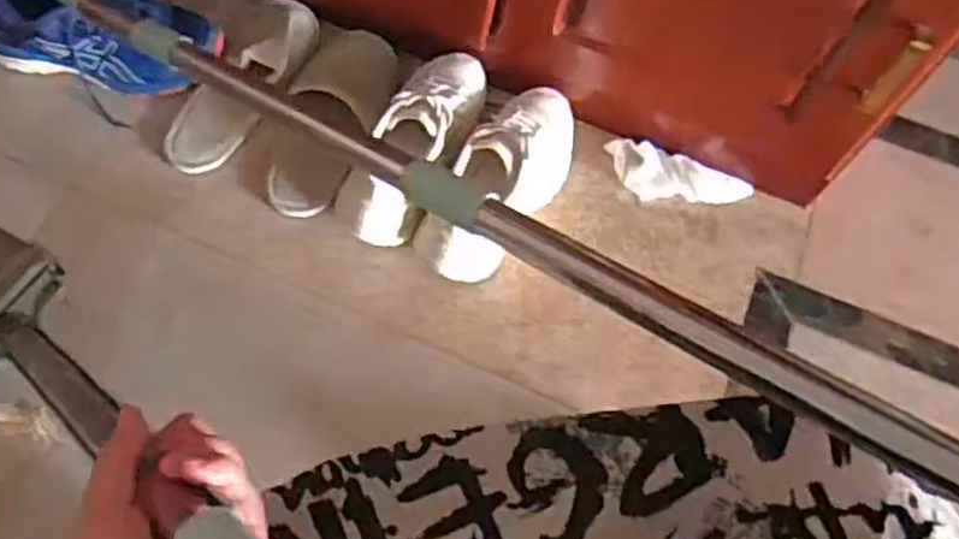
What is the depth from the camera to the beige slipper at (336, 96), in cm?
106.8
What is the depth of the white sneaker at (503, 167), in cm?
101.5
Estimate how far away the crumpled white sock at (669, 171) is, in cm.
108.0
